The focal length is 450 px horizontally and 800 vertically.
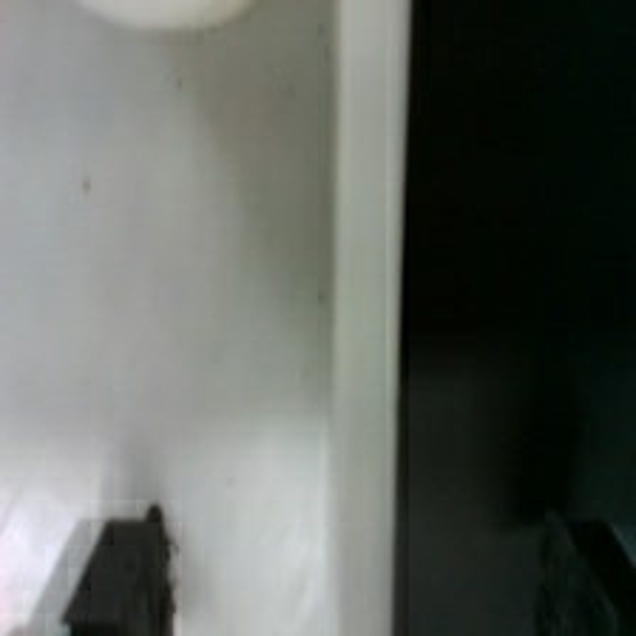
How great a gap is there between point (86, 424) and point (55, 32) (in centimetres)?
4.2

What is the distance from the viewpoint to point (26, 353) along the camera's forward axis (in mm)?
87

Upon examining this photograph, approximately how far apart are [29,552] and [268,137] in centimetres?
7.1

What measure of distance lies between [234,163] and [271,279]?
14 mm

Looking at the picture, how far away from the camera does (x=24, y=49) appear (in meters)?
0.078

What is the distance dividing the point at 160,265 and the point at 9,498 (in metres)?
0.044

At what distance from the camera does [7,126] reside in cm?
8.0

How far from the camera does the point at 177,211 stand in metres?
0.084

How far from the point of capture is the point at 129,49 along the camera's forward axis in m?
0.078

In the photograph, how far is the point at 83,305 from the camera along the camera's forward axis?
0.086 m

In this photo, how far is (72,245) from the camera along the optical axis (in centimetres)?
8.4

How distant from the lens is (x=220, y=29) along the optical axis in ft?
0.257

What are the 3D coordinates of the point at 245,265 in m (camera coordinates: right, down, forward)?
(-0.015, -0.005, 0.086)

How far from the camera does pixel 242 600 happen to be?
99 mm

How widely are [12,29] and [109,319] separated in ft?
0.105

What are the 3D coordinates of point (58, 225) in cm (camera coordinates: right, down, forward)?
(-4.9, -0.9, 8.3)

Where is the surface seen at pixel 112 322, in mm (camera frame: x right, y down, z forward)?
(-41, 1, 87)
